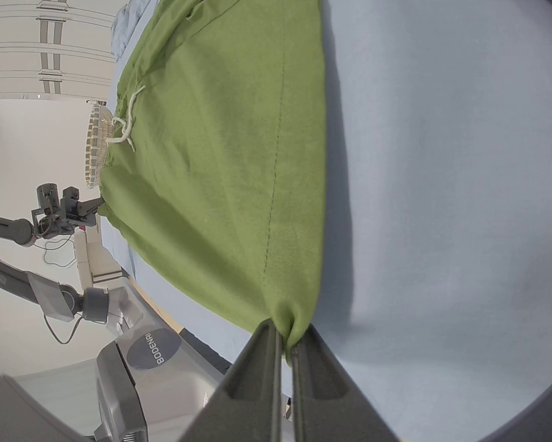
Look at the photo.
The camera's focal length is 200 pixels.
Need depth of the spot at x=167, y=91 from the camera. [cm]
I'd say 17.4 cm.
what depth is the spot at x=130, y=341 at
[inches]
That's 9.1 in.
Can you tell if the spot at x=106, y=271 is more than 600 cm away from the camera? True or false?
false
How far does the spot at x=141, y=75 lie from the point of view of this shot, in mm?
Close to 201 mm.
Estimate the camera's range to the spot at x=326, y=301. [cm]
Approximately 9.5 cm.
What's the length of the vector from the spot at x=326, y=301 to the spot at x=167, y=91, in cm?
Approximately 23.4 cm.
